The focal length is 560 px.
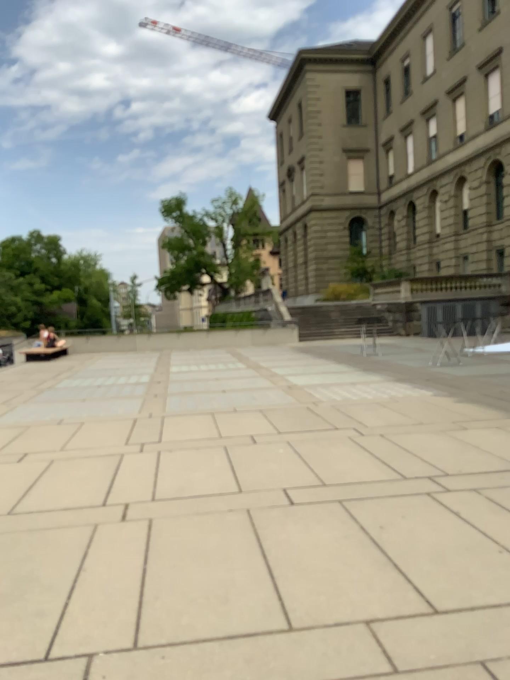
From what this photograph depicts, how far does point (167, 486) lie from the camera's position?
4961 millimetres

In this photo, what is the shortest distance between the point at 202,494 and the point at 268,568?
148 cm

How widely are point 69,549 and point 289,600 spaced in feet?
5.25

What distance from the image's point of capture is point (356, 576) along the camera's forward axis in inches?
126

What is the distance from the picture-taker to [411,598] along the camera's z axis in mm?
2947

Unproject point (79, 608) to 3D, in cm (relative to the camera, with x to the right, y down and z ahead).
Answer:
(-93, 142, 296)

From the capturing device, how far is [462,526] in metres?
3.81

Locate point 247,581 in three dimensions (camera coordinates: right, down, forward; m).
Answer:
(-0.05, 1.38, 3.18)

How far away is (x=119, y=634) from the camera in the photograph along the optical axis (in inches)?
107

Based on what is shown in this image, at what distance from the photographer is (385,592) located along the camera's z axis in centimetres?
301

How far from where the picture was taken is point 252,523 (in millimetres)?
4031

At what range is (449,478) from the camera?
474cm

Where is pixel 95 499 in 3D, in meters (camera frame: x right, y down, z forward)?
(-1.35, 1.36, 4.74)

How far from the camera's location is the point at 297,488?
4.69m
